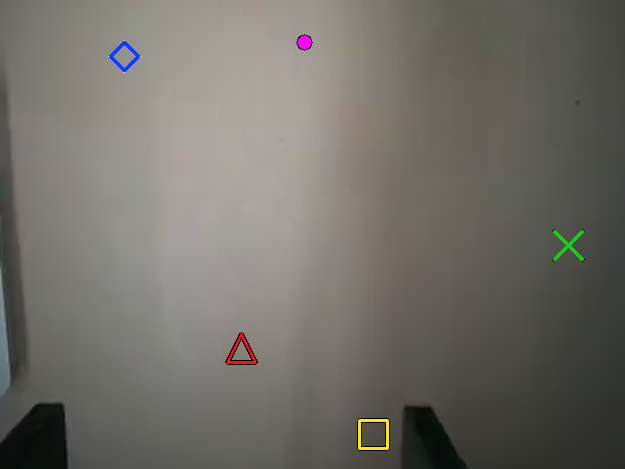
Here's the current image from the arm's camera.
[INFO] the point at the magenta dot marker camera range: 57cm
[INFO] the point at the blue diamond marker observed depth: 56cm
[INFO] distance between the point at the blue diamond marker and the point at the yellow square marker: 48cm
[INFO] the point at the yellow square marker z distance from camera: 63cm
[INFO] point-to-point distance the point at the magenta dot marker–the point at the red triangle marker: 33cm
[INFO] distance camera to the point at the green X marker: 61cm
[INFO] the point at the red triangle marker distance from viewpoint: 61cm
